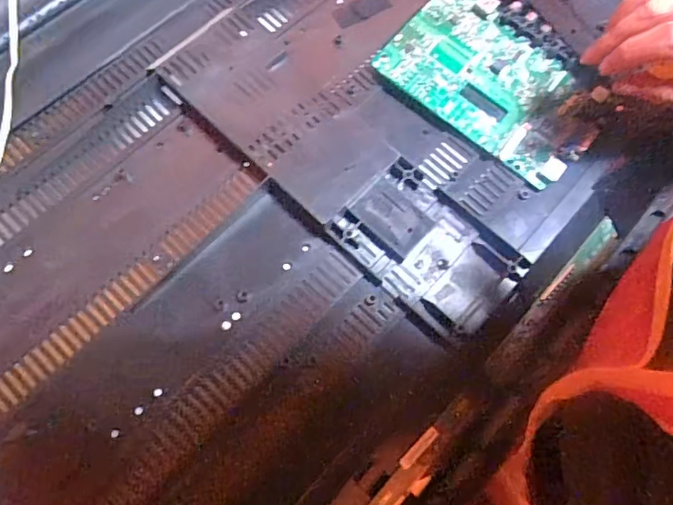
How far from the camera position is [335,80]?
367 millimetres

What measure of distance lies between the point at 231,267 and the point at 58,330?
104mm

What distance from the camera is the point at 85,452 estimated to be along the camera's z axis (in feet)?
0.985

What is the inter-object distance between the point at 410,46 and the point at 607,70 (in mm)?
135

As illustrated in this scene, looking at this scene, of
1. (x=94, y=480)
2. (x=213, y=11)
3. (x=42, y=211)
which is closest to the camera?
(x=94, y=480)

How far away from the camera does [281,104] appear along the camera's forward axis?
34.6 centimetres

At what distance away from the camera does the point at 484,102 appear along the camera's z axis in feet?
1.180

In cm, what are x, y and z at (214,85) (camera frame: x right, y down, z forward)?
(-7.8, -10.8, 34.6)

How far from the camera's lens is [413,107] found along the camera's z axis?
0.361 m

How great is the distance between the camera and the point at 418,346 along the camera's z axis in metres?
0.320

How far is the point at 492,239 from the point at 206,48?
0.226 m

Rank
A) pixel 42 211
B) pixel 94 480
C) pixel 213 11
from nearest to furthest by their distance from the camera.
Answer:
pixel 94 480 → pixel 42 211 → pixel 213 11

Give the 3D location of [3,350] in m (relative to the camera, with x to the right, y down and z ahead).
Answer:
(-0.188, 0.055, 0.316)

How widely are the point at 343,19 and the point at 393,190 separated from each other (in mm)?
143

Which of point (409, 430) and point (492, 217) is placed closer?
point (409, 430)

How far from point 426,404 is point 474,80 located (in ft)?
0.717

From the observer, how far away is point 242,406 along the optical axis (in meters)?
0.305

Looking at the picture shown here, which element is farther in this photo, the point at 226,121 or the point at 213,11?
the point at 213,11

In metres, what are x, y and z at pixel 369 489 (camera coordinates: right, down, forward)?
(0.019, 0.133, 0.303)

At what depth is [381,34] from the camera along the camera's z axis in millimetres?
382

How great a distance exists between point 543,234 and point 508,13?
16.3 cm

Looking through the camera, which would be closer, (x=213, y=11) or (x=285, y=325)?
(x=285, y=325)

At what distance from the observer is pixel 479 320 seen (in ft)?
1.068
